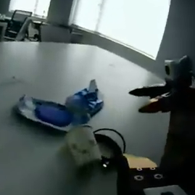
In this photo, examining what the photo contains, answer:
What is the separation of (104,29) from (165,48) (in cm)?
112.8

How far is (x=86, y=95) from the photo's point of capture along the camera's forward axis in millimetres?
530

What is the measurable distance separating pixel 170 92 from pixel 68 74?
465mm

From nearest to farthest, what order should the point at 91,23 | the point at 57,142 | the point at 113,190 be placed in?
the point at 113,190 → the point at 57,142 → the point at 91,23

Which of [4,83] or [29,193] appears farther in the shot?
[4,83]

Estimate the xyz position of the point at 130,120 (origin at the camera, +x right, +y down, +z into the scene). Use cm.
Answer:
(12.3, 8.0, 54.4)

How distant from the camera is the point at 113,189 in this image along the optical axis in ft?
0.949

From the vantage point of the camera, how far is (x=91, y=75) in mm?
771

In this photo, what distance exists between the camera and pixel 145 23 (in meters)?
2.120

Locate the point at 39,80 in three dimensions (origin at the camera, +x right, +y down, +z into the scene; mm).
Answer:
(-225, -67, 565)

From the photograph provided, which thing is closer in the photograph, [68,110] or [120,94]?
[68,110]

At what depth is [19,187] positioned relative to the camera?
0.711 ft

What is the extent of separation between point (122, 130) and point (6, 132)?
33.7 centimetres

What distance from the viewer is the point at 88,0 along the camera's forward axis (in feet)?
8.270

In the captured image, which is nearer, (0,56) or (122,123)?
(122,123)

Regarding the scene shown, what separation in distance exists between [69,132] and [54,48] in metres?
0.828

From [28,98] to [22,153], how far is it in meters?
0.181

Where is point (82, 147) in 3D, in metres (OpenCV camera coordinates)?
(-0.027, 0.104, 0.309)

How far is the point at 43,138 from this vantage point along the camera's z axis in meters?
0.337

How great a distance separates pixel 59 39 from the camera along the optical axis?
1648 mm

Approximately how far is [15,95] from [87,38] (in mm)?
2534

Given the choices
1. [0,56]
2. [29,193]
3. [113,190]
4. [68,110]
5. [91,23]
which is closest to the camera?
[29,193]

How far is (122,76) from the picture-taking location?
36.25 inches
